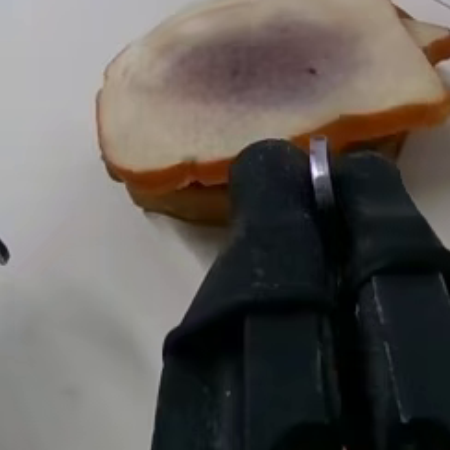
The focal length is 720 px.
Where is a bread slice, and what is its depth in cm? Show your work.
Pixel: (260, 61)
Opposite edges: (99, 121), (410, 35)
Span in the image = √((410 − 99)² + (121 − 35)²) = 323 px
Real span ≈ 13.6 cm
Depth = focal length × real span ÷ span in the image = 720 × 13.6 ÷ 323 = 30.3 cm
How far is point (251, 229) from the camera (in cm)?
7.6
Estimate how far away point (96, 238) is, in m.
0.338
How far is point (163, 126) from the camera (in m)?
0.293
